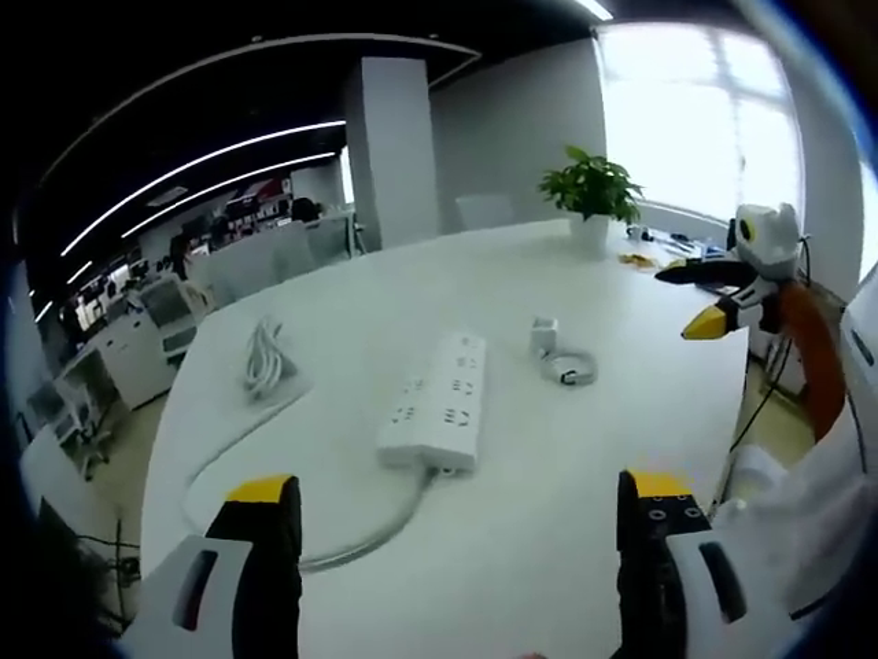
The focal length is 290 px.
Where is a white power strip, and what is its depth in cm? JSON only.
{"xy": [431, 429], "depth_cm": 25.6}
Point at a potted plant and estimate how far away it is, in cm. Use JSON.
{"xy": [596, 188], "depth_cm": 75.8}
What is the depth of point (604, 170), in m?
0.746
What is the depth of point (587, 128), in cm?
178.2
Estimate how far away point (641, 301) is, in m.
0.521
